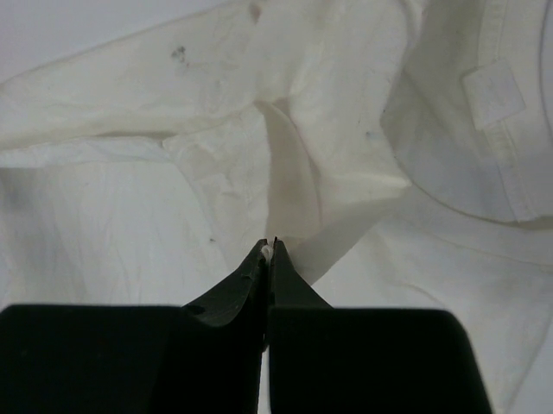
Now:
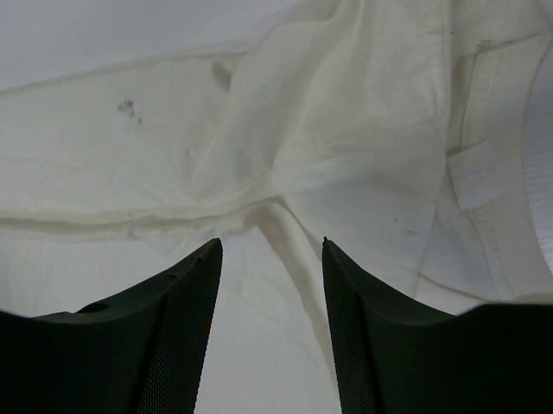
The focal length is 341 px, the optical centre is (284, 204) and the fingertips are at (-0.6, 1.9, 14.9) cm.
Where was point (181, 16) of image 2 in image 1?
out of view
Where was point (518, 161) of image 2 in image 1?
[534, 76]
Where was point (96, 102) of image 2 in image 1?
[155, 51]
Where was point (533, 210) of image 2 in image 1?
[550, 121]
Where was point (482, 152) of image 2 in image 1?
[497, 70]
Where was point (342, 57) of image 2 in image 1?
out of view
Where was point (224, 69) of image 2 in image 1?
[256, 6]
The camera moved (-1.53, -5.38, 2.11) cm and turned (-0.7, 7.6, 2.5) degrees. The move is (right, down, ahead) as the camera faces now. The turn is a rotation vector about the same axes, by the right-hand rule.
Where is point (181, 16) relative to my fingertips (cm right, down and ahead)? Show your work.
In image 1: out of view, so can't triangulate
Depth ≈ 21.1 cm
Right of the camera ≈ -6.4 cm
Down from the camera ≈ -11.8 cm
Offset = (right, down, depth) - fingertips = (-6.4, -11.8, 21.1) - (-0.6, 1.9, 14.9) = (-5.8, -13.7, 6.2) cm
Would the fingertips close on that exact spot? no
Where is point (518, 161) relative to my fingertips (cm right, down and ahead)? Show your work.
In image 1: (534, 76)
Lens distortion: small
Without the rotation = (534, 76) rotated by (0.7, -7.6, -2.5) degrees = (466, 73)
Disparity in y = 73 - 161 = -88 px
Pixels from centre = 73 - 204 = -131 px
Depth = (focal length × move down - pixels from centre × move ahead) / disparity = (341 × (-5.38) - (-131) × 2.11) / (-88) = (-1834.58 - (-276.41)) / (-88) = -1558.17 / (-88) = 17.7 cm
Right of the camera ≈ 12.4 cm
Down from the camera ≈ -2.2 cm
Offset = (right, down, depth) - fingertips = (12.4, -2.2, 17.7) - (-0.6, 1.9, 14.9) = (13.0, -4.1, 2.8) cm
Would the fingertips close on that exact spot? no
